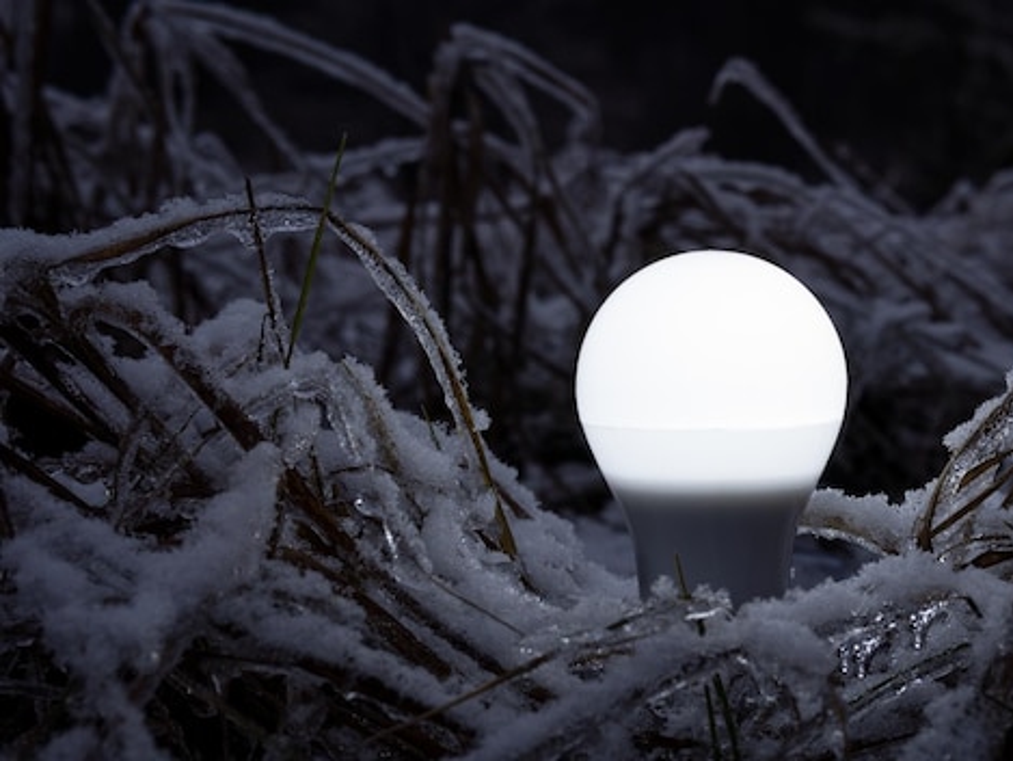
How wide should I open the fingers to get around the bulb glass dome (cm)? No need to be exact. Write numbers in words.
Answer: six centimetres
The bulb glass dome near (711, 377) and the thin blade of grass near (314, 251): distance (cm)? No need to be exact. Write numbers in words.
Answer: nine centimetres
How far away from the viewer does the thin blade of grass near (314, 251) sit (cm)? No need to be exact. Write numbers in words.
Answer: forty-four centimetres
